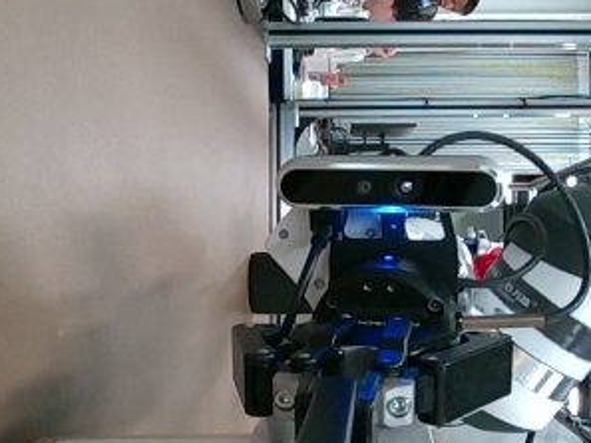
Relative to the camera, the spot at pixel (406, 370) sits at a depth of 29.0 cm.
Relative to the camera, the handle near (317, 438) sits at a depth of 17.3 cm.
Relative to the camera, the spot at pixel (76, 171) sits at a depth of 48.5 cm.
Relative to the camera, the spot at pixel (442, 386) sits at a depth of 29.3 cm.
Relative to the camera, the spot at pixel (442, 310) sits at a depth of 32.2 cm.
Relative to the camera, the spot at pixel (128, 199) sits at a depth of 58.7 cm.
